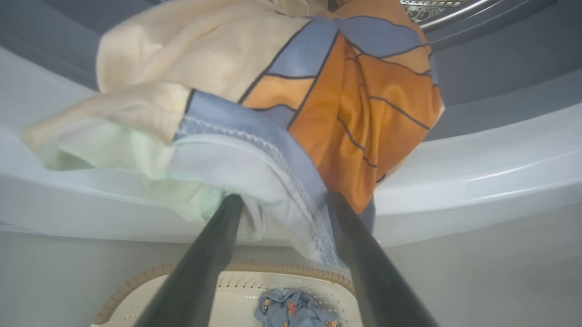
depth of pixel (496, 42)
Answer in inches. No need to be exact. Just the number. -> 5
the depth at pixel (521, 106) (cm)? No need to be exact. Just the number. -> 10
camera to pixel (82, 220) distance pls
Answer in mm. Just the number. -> 209
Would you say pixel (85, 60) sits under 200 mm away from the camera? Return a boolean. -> True
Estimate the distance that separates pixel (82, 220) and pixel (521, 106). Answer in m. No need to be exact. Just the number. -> 0.35
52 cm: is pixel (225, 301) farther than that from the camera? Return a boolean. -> False
